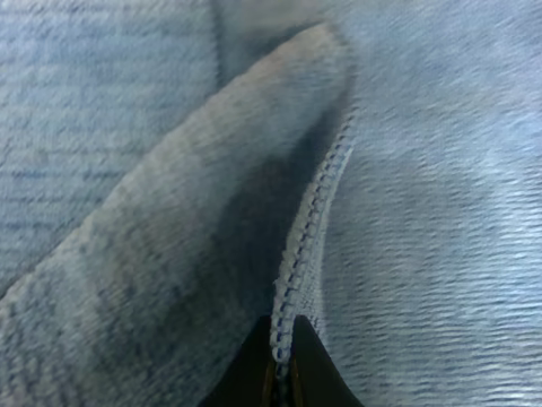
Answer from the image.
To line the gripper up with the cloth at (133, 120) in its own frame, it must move 4 cm up.
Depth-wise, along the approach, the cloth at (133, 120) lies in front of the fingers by 5 cm.
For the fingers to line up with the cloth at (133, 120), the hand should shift 5 cm to the left.
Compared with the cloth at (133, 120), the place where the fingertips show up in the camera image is lower.
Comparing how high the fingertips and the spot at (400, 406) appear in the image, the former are higher.
